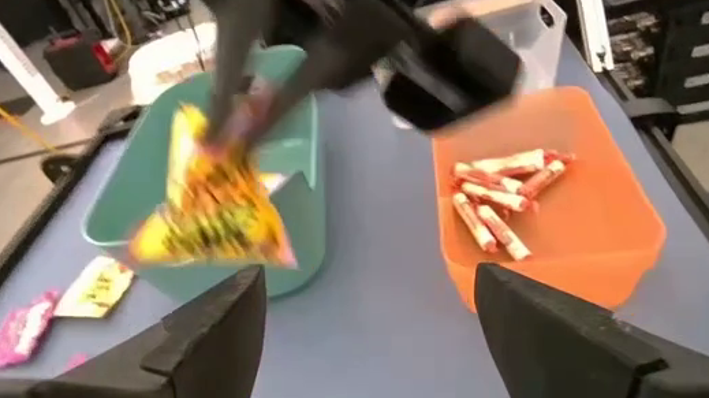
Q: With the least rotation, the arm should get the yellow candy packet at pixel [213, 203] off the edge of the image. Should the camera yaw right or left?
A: Right
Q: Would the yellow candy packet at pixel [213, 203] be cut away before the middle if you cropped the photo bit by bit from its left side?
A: Yes
